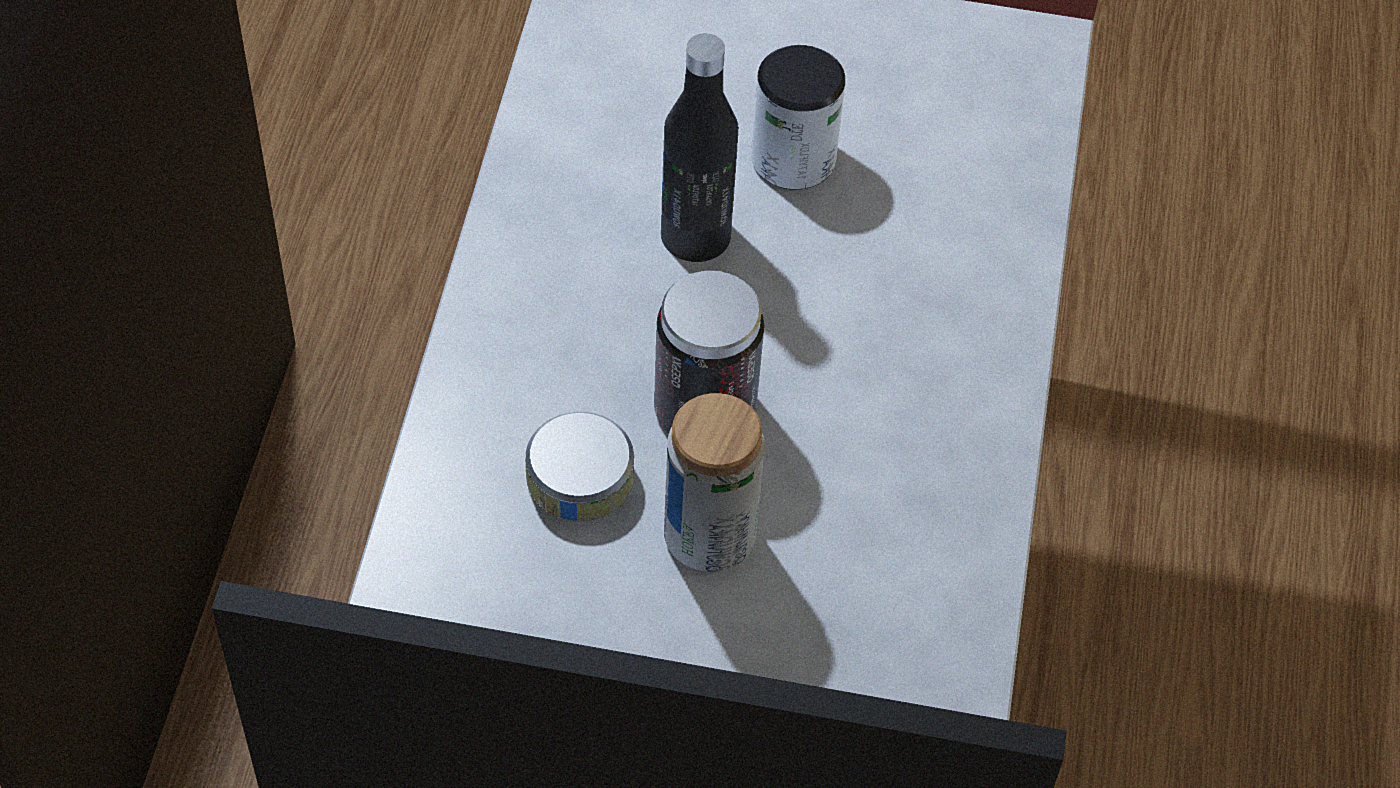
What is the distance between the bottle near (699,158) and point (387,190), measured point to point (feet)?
3.9 ft.
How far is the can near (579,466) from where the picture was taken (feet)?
6.2 ft.
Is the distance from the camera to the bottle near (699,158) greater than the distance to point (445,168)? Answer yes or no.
No.
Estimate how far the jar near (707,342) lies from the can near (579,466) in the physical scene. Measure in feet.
0.5 ft.
